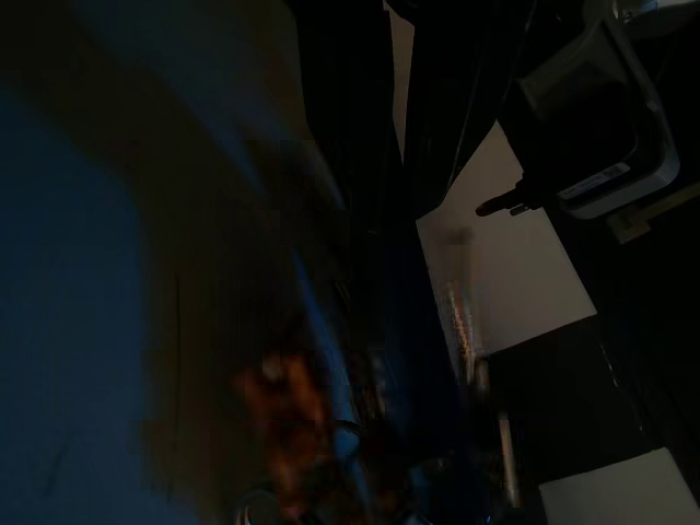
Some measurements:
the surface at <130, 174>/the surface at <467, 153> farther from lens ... surface at <130, 174>
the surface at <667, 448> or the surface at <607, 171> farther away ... surface at <667, 448>
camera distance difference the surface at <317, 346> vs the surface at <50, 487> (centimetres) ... 4.7
